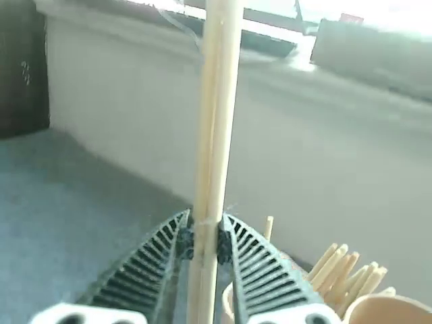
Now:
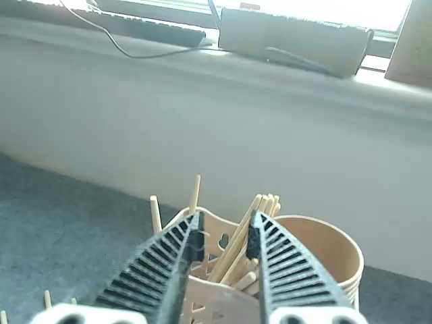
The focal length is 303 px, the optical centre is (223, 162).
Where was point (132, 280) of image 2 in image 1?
on the gripper
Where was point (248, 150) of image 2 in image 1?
[324, 177]
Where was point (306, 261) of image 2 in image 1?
on the gripper
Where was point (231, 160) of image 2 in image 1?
[302, 185]
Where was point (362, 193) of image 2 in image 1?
out of view
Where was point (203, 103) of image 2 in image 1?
[280, 119]
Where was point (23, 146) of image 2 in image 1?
[95, 137]
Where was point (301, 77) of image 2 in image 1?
[408, 105]
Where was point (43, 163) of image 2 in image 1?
[111, 156]
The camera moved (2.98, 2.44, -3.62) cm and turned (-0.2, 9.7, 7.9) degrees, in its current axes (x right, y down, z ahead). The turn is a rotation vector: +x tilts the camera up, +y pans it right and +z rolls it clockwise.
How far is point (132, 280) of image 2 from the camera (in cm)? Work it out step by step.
Match in image 1: it moves with the camera, so can't triangulate
Estimated depth ≈ 9.0 cm
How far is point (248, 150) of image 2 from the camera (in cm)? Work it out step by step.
Match in image 1: (324, 177)
Lens distortion: small
Without the rotation = (324, 177) rotated by (0.2, -9.7, -7.9) degrees = (271, 165)
Disparity in x = 271 − 248 = 23 px
Pixels from centre = 271 − 223 = 48 px
Depth = (focal length × move right − pixels from centre × move ahead) / disparity = (303 × 2.98 − 48 × (-3.62)) / 23 = (902.94 − (-173.76)) / 23 = 1076.7 / 23 = 46.8 cm
